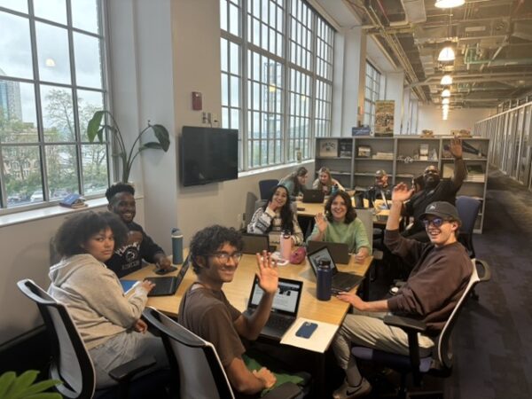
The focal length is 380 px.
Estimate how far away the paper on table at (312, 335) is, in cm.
167.9
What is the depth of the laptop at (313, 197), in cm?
500.4
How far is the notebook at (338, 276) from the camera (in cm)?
232.4
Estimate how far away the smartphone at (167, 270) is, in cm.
249.6
